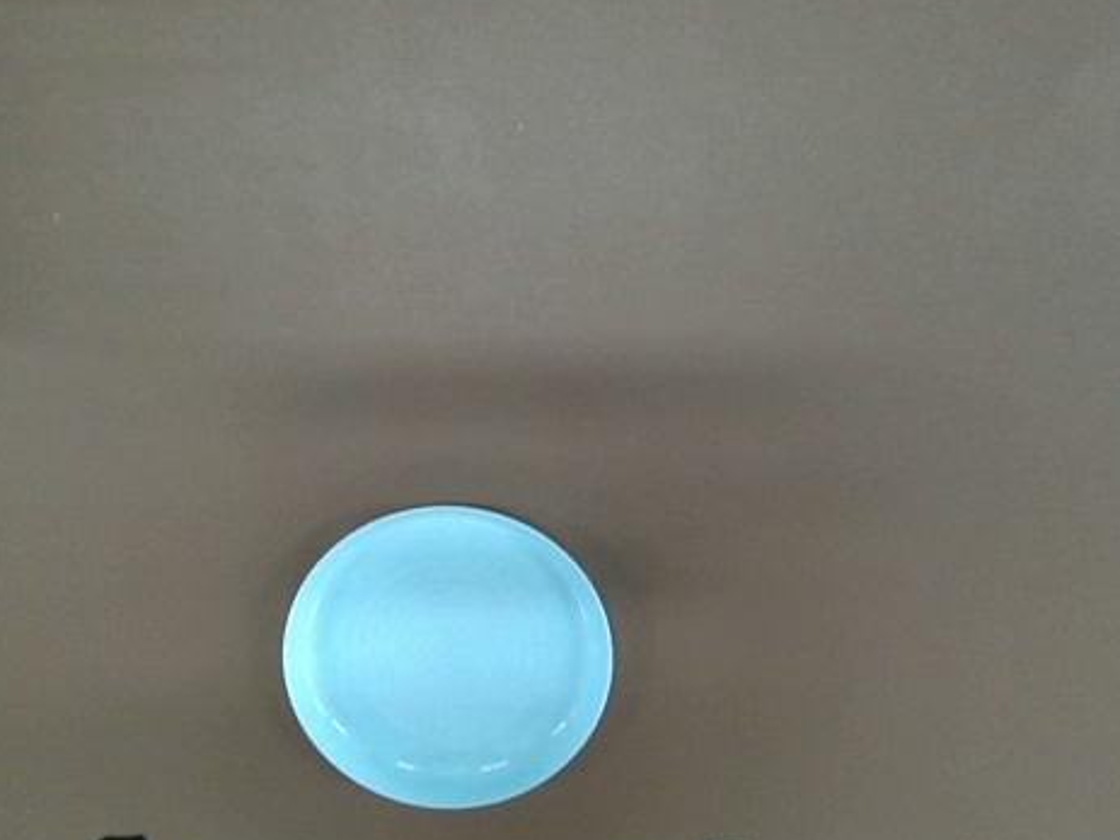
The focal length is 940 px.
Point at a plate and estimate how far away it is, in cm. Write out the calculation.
Pixel: (446, 649)
Edge pixels: (284, 657), (610, 657)
Apparent span = 610 − 284 = 326 px
Physical span ≈ 18.5 cm
Depth = focal length × physical span ÷ apparent span = 940 × 18.5 ÷ 326 = 53.3 cm
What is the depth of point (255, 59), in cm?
45.5
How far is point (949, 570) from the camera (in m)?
0.528
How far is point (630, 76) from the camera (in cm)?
45.7
